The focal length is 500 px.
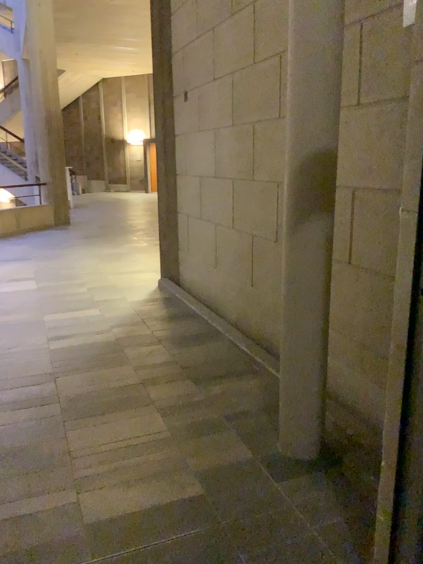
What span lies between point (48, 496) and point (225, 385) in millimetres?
1314

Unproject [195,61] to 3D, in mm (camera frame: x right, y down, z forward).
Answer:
(-151, -2005, 4558)

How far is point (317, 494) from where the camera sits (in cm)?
211

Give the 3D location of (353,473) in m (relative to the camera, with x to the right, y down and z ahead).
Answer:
(0.62, 0.83, 2.20)

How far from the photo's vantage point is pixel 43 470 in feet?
7.51

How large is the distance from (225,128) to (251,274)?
120cm

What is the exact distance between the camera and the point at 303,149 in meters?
2.04

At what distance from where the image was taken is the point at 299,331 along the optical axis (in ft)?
7.31

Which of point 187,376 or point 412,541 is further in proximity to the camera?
point 187,376

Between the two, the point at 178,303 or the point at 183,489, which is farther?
the point at 178,303

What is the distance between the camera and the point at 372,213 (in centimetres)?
245

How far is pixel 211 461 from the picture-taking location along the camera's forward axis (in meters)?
2.35

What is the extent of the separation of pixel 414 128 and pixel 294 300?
103 centimetres

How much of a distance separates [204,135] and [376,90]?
2.32 m

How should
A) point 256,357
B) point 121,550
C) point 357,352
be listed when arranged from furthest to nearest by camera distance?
point 256,357, point 357,352, point 121,550

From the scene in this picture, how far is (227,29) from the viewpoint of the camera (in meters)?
3.78

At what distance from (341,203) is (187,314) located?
229 cm

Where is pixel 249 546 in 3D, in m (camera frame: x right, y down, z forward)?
(0.14, 0.96, 1.84)

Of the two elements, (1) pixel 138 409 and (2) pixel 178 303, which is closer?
(1) pixel 138 409

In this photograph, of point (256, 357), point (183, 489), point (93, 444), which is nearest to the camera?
point (183, 489)

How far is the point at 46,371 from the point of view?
3.37 m

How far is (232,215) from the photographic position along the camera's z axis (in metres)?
4.00

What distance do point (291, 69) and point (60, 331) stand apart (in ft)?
9.66
